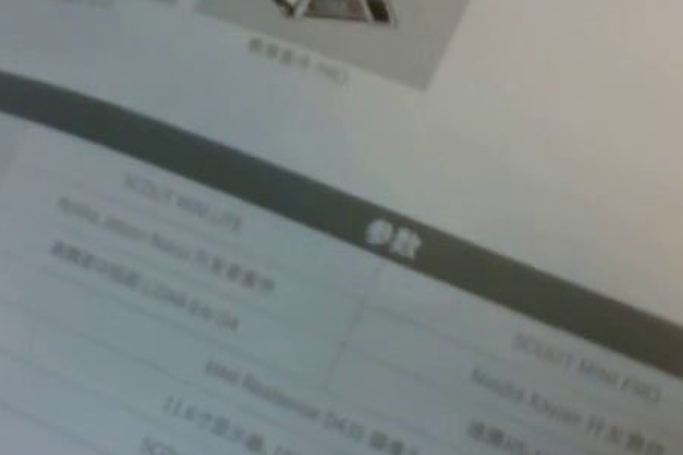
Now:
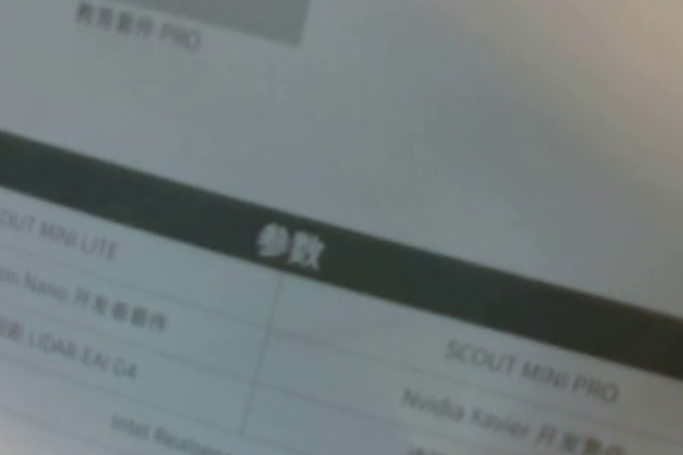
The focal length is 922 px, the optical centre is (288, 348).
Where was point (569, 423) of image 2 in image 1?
[616, 418]
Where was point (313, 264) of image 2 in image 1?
[410, 256]
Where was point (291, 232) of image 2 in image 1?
[396, 228]
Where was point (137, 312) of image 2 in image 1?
[249, 275]
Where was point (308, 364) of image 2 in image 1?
[393, 337]
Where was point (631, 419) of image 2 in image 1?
[667, 418]
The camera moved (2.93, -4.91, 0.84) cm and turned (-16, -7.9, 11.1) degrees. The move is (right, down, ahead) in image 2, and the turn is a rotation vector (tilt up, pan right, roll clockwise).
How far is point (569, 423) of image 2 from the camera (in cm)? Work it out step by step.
In image 1: (616, 418)
Lens distortion: small
Without the rotation = (616, 418) rotated by (16, 7.9, -11.1) degrees = (762, 70)
Disparity in y = 70 - 423 = -353 px
Pixels from centre = 70 - 348 = -278 px
Depth = (focal length · move down - pixels from centre · move ahead) / disparity = (922 · (-4.91) - (-278) · 0.84) / (-353) = (-4527.02 - (-233.52)) / (-353) = -4293.5 / (-353) = 12.2 cm
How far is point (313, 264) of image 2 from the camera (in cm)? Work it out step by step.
In image 1: (410, 256)
Lens distortion: small
Without the rotation = (410, 256) rotated by (16, 7.9, -11.1) degrees = (508, -63)
Disparity in y = -63 - 264 = -327 px
Pixels from centre = -63 - 348 = -411 px
Depth = (focal length · move down - pixels from centre · move ahead) / disparity = (922 · (-4.91) - (-411) · 0.84) / (-327) = (-4527.02 - (-345.24)) / (-327) = -4181.78 / (-327) = 12.8 cm
